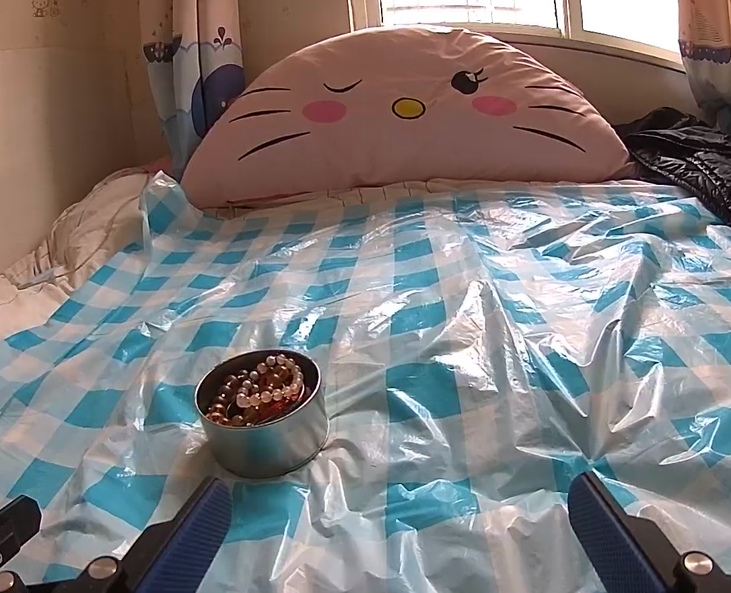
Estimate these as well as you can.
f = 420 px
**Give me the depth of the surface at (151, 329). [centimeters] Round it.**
48 cm.

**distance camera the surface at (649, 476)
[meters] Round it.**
0.20 m.

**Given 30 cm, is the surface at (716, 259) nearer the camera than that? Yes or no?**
No.

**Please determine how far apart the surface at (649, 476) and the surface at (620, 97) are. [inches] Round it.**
49 in.

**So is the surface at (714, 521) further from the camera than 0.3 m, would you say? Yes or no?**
No.

